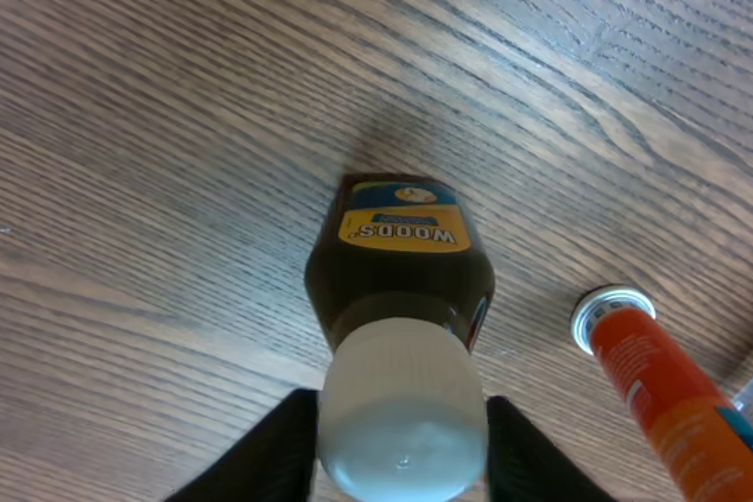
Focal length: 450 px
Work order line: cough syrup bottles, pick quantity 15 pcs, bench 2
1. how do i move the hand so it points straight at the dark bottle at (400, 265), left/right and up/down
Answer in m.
right by 0.001, up by 0.021
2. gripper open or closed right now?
Partly open, jaws either side of the cap
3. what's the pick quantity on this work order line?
The pick quantity is 15 pcs.
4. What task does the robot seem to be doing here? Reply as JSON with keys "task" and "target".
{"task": "grasping or holding a bottle by its cap", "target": "dark bottle with a white cap"}
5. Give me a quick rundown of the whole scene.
A dark brown bottle with a white cap and a yellow and blue Woods' label is on a wood-grain surface, with black gripper fingers on either side of its cap. To the right is an orange-red cylindrical container with a silvery metal rim at one end, partly cut off by the frame.
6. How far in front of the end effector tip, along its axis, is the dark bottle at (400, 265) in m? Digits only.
0.026
